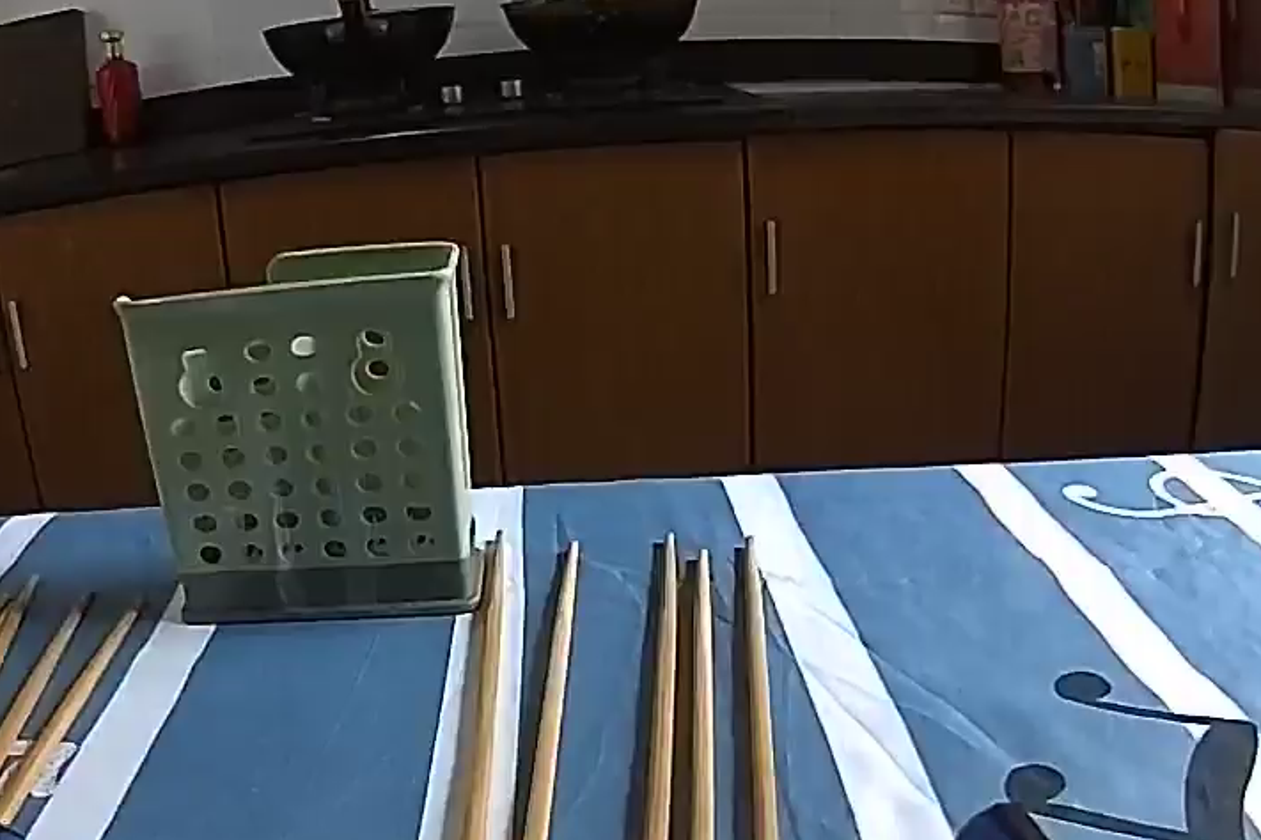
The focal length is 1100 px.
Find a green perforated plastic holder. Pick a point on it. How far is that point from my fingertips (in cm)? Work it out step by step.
Where the fingertips would meet: at (509, 813), depth ≈ 12.9 cm
Green perforated plastic holder: at (307, 440), depth ≈ 43.0 cm
Ahead = object depth − fingertip depth = 43.0 − 12.9 = 30.1 cm
Right of the fingertips ≈ -7.7 cm
Down from the fingertips ≈ -6.4 cm
Straight-line distance = √(ahead² + right² + down²) = √(30.1² + (-7.7)² + (-6.4)²) = 31.7 cm
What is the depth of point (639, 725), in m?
0.374
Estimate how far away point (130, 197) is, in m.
1.515
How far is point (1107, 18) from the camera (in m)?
1.739
